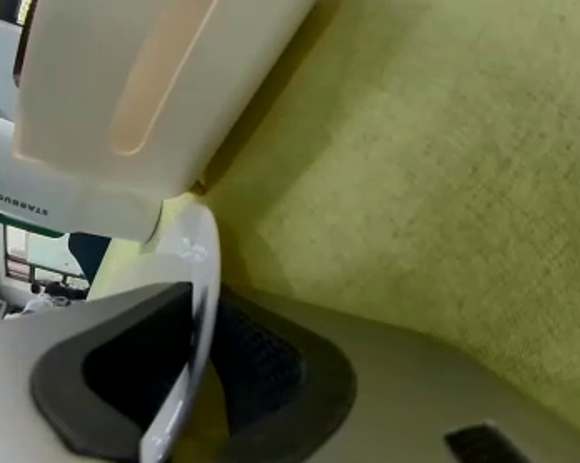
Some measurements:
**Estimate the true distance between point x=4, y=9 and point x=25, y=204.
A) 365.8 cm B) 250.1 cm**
A)

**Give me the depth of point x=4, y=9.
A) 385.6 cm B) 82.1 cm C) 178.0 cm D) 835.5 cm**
B)

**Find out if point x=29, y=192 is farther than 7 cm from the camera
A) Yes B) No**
A)

